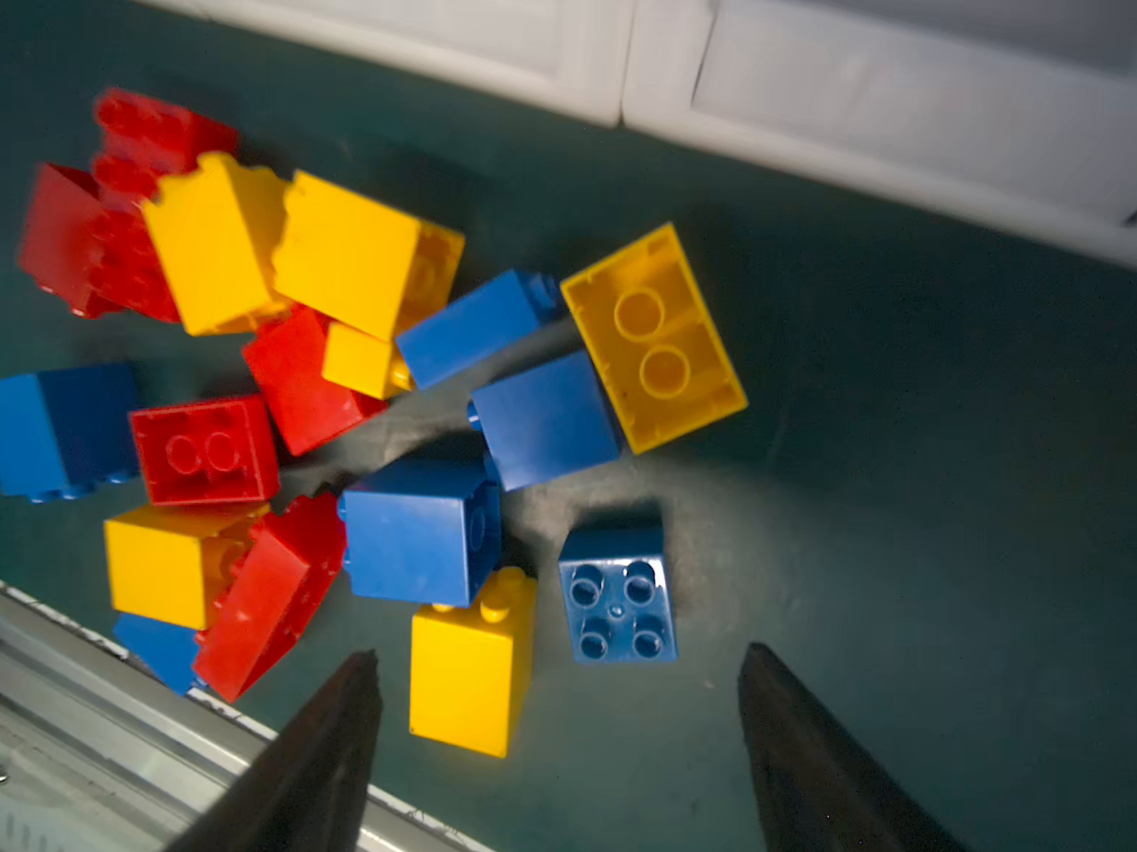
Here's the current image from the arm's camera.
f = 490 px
Is the width of the glossy blue brick located at (542, 414) smaller than 0.016 m? (Y/N) Answer: N
From the camera's view, compared with the blue lego located at (52, 416), is the glossy blue brick located at (542, 414) right or left? Answer: right
